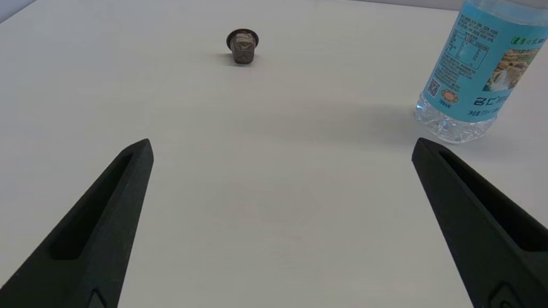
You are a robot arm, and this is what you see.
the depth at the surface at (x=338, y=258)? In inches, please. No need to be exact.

~8 in

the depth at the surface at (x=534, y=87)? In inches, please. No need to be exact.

~16 in

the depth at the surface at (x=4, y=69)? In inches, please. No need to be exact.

~13 in

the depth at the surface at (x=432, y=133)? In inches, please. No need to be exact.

~13 in

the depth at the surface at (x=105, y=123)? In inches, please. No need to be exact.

~11 in

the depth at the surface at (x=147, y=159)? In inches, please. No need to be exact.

~4 in

